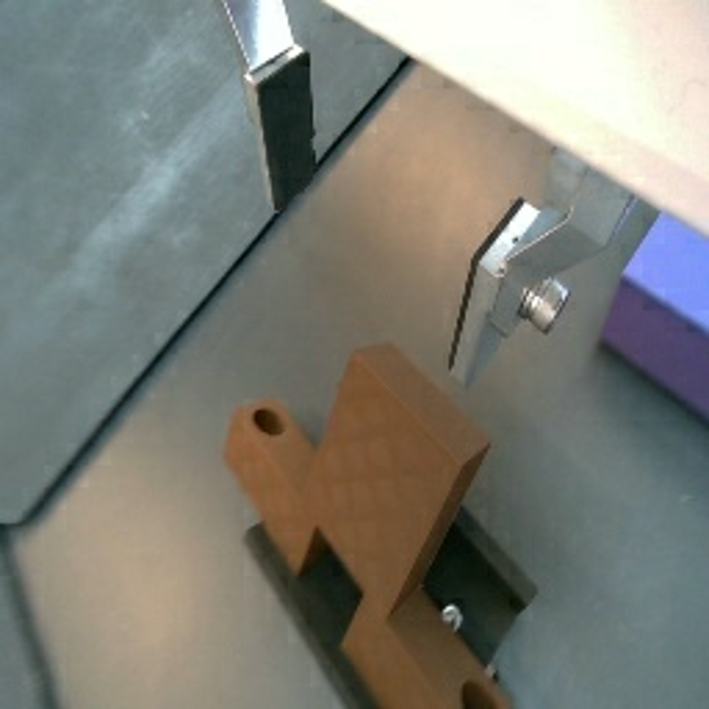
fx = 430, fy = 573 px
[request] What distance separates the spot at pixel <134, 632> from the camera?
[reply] About 10.5 inches.
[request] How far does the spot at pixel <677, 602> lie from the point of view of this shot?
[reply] About 8.1 inches.
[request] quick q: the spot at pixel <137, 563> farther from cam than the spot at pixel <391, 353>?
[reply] Yes.
